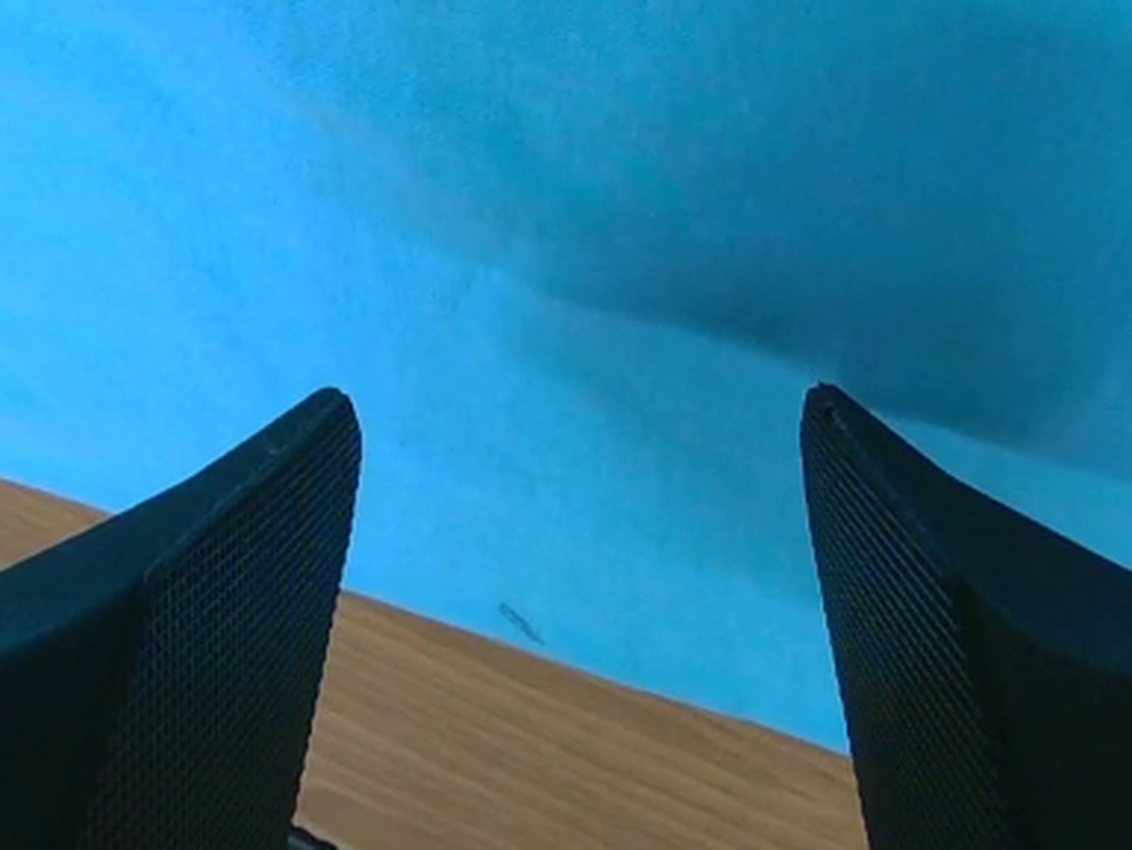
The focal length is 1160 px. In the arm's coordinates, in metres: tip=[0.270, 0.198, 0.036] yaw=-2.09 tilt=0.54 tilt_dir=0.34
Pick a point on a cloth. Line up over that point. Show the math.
Cloth: pixel (568, 4)
Spot straight below the gripper: (641, 322)
Offset right in the image ≈ -0.009 m
Offset up in the image ≈ 0.047 m
Image right, in the arm's axes = (cos(yaw), sin(yaw)) = (cos(-2.09), sin(-2.09)) = (-0.496, -0.868)
Image up, in the arm's axes = (-sin(yaw), cos(yaw)) = (0.868, -0.496)
Move = offset right * image right + offset up * image up = -0.009 * (-0.496, -0.868) + 0.047 * (0.868, -0.496) = (0.045, -0.015) m
Target = tip + move = (0.270, 0.198) + (0.045, -0.015) = (0.315, 0.183) m
Length of the move = sqrt(0.045^2 + (-0.015)^2) = 0.047 m
Lined up before the move (within 0.02 m)? 0.047 >= 0.02, so no
